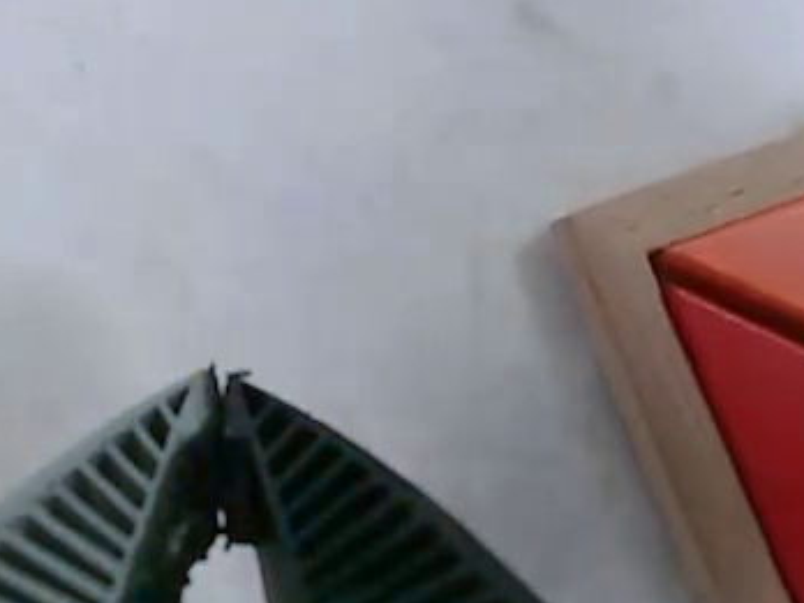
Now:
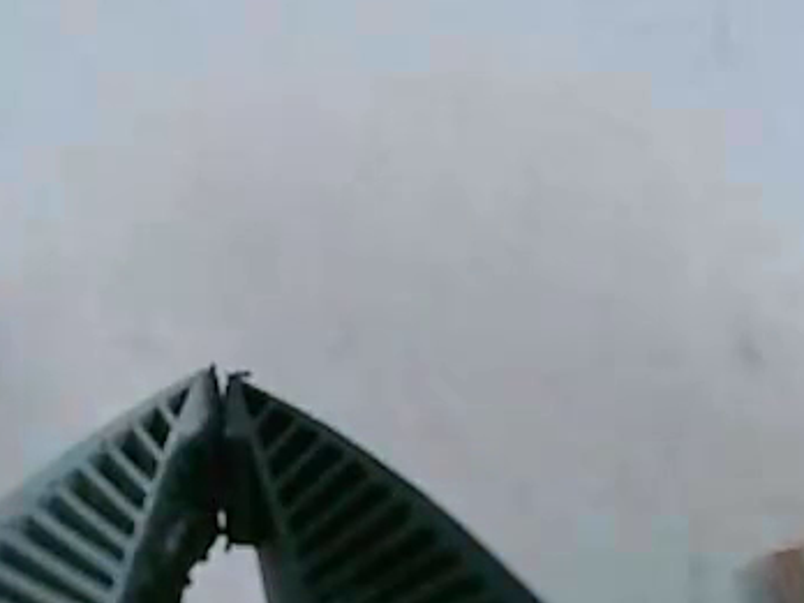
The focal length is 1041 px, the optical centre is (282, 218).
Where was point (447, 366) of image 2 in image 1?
[200, 84]
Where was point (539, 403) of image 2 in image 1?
[303, 109]
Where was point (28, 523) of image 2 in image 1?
on the gripper
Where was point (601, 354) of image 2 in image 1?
[368, 47]
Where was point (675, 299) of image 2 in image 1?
out of view
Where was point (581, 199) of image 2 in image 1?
out of view
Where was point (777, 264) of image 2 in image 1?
out of view
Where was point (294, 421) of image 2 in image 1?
on the gripper
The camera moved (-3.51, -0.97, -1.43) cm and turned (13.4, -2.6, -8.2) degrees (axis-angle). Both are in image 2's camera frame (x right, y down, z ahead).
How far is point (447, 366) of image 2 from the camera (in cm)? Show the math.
In image 1: (200, 84)
Lens distortion: small
With the camera's turn undone = (200, 84) rotated by (-13.4, 2.6, 8.2) degrees = (250, 321)
Parallax in x = 250 - 447 = -197 px
Pixels from centre = 250 - 282 = -32 px
Depth = (focal length · move right - pixels from centre · move ahead) / parallax = (1041 · (-3.51) - (-32) · (-1.43)) / (-197) = (-3653.91 - 45.76) / (-197) = -3699.67 / (-197) = 18.8 cm
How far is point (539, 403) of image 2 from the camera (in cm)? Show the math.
In image 1: (303, 109)
Lens distortion: small
With the camera's turn undone = (303, 109) rotated by (-13.4, 2.6, 8.2) degrees = (348, 360)
Parallax in x = 348 - 539 = -191 px
Pixels from centre = 348 - 282 = 66 px
Depth = (focal length · move right - pixels from centre · move ahead) / parallax = (1041 · (-3.51) - 66 · (-1.43)) / (-191) = (-3653.91 - (-94.38)) / (-191) = -3559.53 / (-191) = 18.6 cm
